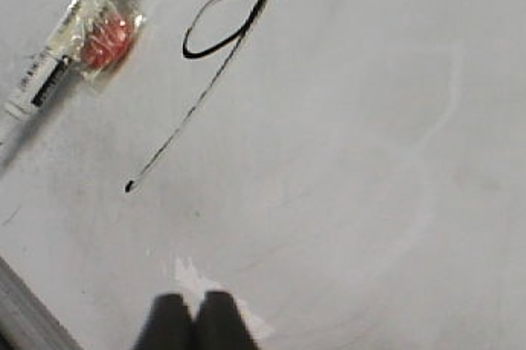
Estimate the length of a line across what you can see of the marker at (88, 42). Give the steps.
True span ~ 3.2 cm
Edges: (59, 23), (115, 60)
Span in the image = sqrt((115 - 59)**2 + (60 - 23)**2) = 67 px
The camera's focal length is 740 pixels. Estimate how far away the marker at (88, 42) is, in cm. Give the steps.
Depth = focal length * true span / span in the image = 740 * 3.2 / 67 = 35.3 cm
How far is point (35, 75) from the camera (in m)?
0.353
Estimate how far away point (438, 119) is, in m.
0.254
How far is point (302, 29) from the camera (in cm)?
30.4
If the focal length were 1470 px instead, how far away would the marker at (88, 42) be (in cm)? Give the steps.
Depth = focal length * true span / span in the image = 1470 * 3.2 / 67 = 70.2 cm
